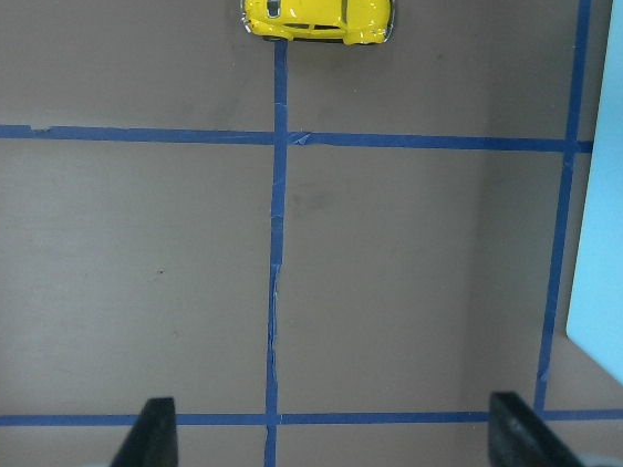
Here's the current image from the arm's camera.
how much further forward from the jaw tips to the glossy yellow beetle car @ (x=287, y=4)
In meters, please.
0.220 meters
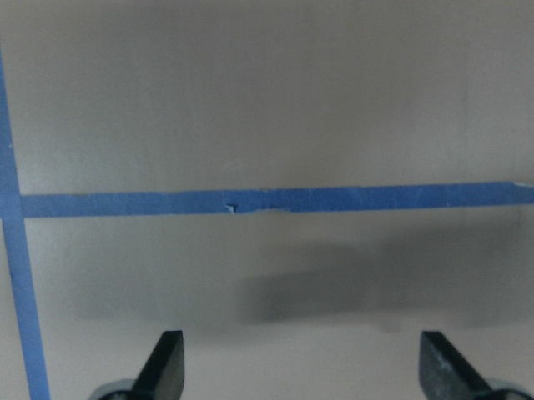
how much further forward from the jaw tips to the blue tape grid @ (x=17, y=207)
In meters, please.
0.015 meters
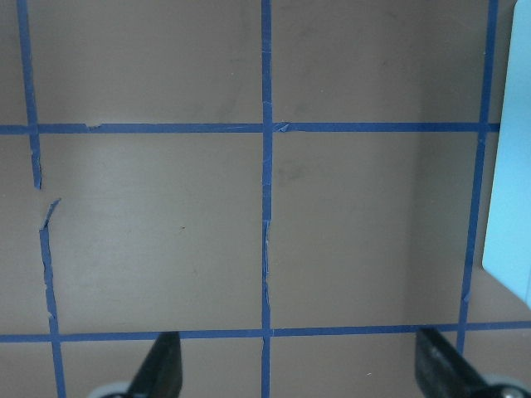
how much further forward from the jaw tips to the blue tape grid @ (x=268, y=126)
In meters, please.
0.266 meters
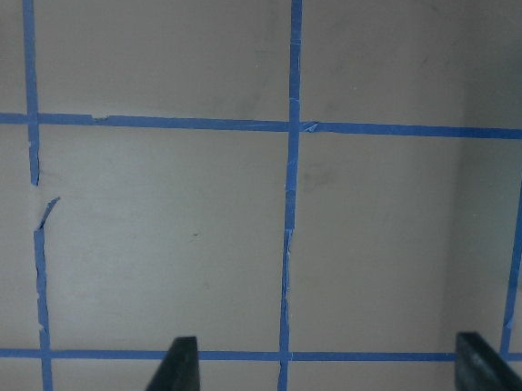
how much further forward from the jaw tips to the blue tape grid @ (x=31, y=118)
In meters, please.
0.247 meters
